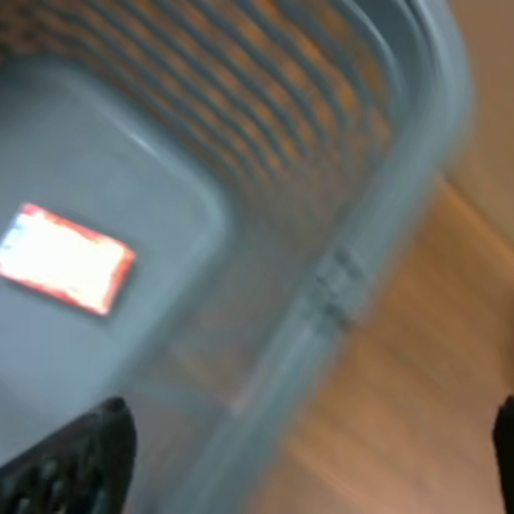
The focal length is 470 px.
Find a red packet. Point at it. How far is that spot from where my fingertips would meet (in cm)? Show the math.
Where the fingertips would meet: pixel (313, 422), depth ~ 9.5 cm
Red packet: pixel (54, 256), depth ~ 34.7 cm
Forward = object depth - fingertip depth = 34.7 - 9.5 = 25.2 cm
Right of the fingertips ~ -19.7 cm
Down from the fingertips ~ -3.5 cm
Straight-line distance = sqrt(forward**2 + right**2 + down**2) = sqrt(25.2**2 + (-19.7)**2 + (-3.5)**2) = 32.2 cm
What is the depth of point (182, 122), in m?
0.371
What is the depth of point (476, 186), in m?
0.586
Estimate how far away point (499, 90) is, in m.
0.473
